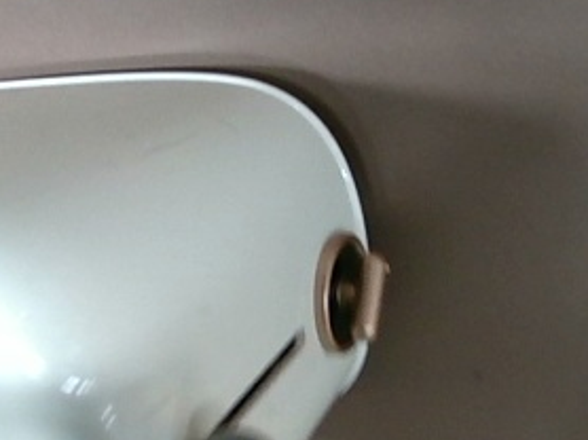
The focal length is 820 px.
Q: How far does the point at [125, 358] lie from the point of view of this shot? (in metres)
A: 0.173 m
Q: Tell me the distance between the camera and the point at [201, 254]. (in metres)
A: 0.203 m
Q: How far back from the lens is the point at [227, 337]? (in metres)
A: 0.202 m
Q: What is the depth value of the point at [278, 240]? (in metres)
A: 0.233 m
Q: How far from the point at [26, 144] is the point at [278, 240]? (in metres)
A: 0.076 m
